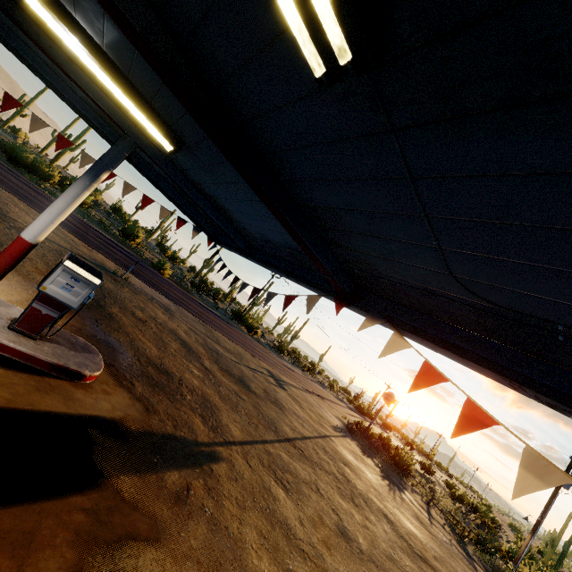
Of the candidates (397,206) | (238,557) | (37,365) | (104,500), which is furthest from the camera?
(37,365)

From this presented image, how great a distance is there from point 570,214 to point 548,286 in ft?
2.04

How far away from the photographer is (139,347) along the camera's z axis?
8.63m

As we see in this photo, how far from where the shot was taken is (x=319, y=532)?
6832 millimetres

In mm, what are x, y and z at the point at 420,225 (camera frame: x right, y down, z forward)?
(982, -440, 2088)

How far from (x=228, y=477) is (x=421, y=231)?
640 cm

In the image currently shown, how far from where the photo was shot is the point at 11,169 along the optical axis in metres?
17.8

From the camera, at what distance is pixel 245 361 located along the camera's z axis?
688 inches

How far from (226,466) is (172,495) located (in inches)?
78.0

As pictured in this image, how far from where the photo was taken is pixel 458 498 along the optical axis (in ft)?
112

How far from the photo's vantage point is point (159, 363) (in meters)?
8.67

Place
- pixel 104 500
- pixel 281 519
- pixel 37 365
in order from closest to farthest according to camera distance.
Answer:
pixel 104 500 < pixel 37 365 < pixel 281 519

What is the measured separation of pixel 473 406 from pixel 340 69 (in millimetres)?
2701

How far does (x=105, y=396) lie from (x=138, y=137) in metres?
4.97

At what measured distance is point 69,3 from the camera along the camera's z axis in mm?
2967

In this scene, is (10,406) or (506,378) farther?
(10,406)

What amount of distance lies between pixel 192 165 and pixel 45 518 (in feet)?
16.2

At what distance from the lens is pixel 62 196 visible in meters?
4.96

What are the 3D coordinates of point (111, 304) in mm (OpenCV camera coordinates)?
(-5947, 624, 9734)

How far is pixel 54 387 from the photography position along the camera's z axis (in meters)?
4.80

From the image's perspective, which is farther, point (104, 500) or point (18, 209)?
point (18, 209)

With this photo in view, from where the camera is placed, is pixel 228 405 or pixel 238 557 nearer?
pixel 238 557

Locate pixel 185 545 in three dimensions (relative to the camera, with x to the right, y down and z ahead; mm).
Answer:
(-1409, 3638, 4008)
